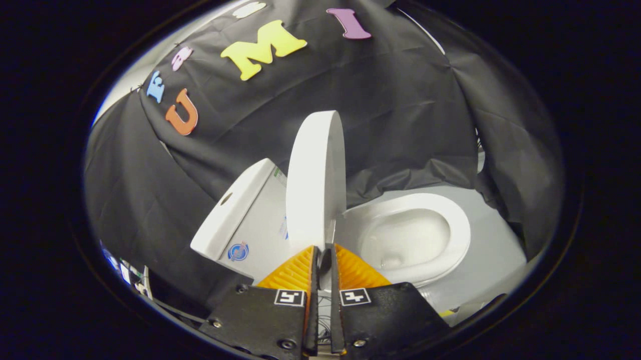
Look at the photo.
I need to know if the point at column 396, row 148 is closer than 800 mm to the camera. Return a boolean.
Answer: false
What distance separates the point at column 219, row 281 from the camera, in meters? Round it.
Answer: ~0.90 m
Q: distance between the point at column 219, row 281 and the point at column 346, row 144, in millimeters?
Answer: ~1669 mm
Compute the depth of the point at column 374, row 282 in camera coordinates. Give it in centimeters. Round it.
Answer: ~8 cm
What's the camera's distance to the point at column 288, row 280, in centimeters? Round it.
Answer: ~8 cm
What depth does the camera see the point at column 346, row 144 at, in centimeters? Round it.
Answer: ~97 cm
